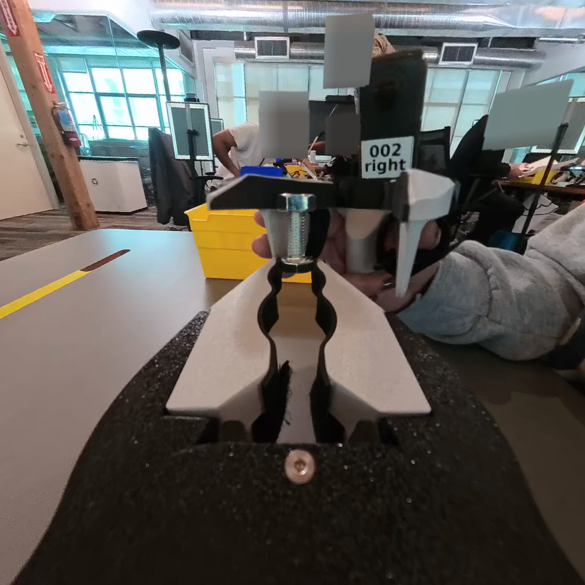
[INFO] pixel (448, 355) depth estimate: 10 inches
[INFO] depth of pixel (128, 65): 180 inches
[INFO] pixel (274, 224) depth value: 6 inches
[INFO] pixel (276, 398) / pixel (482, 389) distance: 7 inches
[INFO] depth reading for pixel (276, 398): 8 inches
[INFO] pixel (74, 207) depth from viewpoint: 116 inches
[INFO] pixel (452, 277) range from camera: 9 inches
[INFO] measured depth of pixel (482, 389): 9 inches
